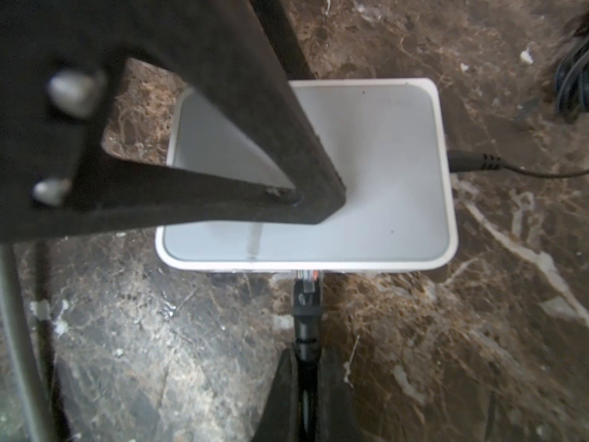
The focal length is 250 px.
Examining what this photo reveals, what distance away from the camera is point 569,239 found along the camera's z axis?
0.099 metres

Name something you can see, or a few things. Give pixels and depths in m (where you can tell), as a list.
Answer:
- black Ethernet cable (305, 352)
- marble worktop (510, 345): 0.094 m
- white network switch (375, 172): 0.089 m

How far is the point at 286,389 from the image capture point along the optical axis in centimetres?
7.1

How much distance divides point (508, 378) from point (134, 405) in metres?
0.149

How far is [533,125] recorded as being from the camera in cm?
10.9

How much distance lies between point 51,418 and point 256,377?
83 millimetres

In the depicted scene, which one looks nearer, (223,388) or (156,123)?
(223,388)

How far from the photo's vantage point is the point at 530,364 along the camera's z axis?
0.092 m

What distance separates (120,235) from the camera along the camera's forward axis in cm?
11.8

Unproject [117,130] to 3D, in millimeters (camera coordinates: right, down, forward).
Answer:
(-88, -42, 129)

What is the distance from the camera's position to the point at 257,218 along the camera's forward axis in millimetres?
75

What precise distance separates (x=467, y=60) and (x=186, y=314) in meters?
0.174

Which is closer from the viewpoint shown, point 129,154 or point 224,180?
point 224,180

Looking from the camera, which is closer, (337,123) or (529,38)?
(337,123)

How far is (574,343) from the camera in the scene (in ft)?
0.301

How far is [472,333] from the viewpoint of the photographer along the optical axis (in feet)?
0.315

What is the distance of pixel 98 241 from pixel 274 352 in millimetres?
93

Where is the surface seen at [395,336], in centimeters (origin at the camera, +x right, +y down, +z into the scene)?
(4.1, 4.4, 9.9)
